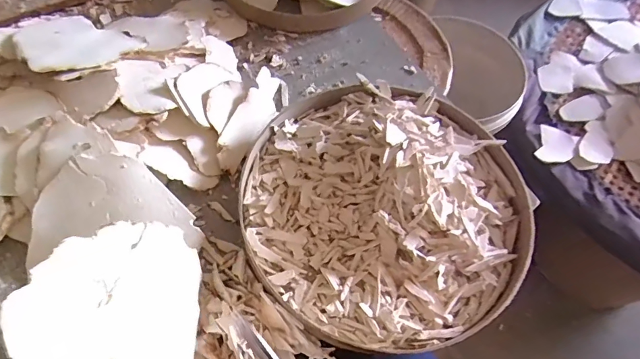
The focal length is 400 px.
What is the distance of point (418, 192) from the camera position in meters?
0.411

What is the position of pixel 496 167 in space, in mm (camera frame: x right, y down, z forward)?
(199, -13, 475)

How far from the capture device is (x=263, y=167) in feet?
1.538

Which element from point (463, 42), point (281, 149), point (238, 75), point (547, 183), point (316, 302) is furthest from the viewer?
point (463, 42)

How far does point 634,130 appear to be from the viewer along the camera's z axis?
791 millimetres

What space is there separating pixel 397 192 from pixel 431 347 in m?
0.149

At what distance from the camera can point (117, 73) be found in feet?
1.465

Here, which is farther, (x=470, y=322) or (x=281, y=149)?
(x=281, y=149)

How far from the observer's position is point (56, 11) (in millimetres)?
580

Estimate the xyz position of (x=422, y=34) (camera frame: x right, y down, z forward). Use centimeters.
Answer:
(15.1, -21.7, 62.7)

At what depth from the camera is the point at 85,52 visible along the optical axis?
43.1 centimetres

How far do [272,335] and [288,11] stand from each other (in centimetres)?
45.3

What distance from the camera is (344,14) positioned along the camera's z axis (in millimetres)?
593

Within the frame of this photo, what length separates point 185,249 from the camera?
38.4 cm

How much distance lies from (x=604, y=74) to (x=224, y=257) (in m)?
0.860

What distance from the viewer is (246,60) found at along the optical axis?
0.565 m

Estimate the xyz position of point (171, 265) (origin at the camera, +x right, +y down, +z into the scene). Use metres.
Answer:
(-0.144, 0.083, 0.371)

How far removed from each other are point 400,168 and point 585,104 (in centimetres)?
62.9

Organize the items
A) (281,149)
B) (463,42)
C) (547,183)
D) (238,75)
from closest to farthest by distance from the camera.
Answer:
(281,149), (238,75), (547,183), (463,42)

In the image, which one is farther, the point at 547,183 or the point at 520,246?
the point at 547,183

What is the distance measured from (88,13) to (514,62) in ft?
2.522

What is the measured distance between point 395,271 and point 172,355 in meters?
0.226

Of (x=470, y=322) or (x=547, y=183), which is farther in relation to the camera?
(x=547, y=183)
